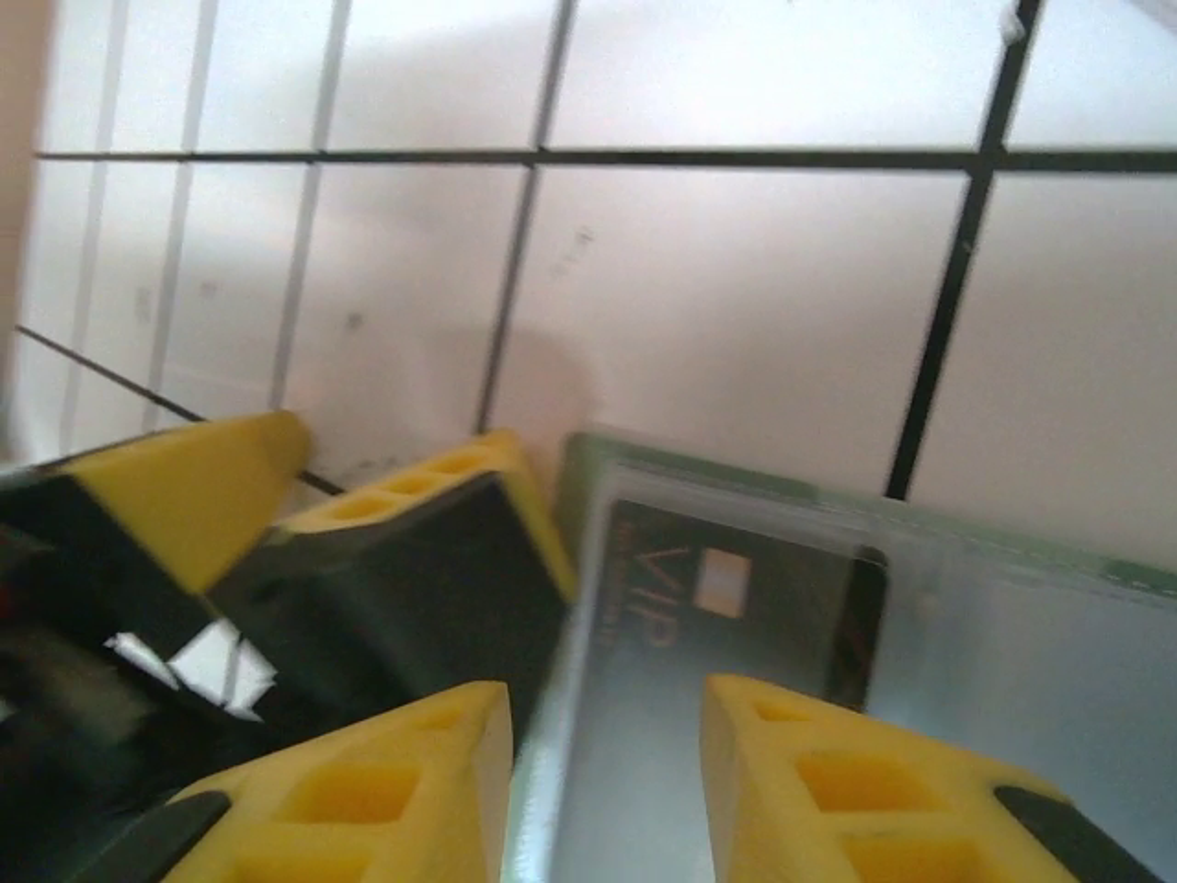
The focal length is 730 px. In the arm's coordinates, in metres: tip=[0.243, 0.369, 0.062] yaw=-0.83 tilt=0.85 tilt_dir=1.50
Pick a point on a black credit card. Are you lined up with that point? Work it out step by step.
Black credit card: at (736, 596)
Where the gripper would land if it went straight down: (766, 662)
Gap right in the picture ~ -0.005 m
Gap up in the picture ~ 0.011 m
Picture right, in the arm's axes = (cos(yaw), sin(yaw)) = (cos(-0.83), sin(-0.83)) = (0.675, -0.738)
Picture up, in the arm's axes = (-sin(yaw), cos(yaw)) = (0.738, 0.675)
Move = gap right * picture right + gap up * picture up = -0.005 * (0.675, -0.738) + 0.011 * (0.738, 0.675) = (0.005, 0.011) m
New position = tip + move = (0.243, 0.369) + (0.005, 0.011) = (0.248, 0.380) m
Length of the move = sqrt(0.005**2 + 0.011**2) = 0.012 m
Lined up (within 0.02 m)? 0.012 < 0.02, so yes
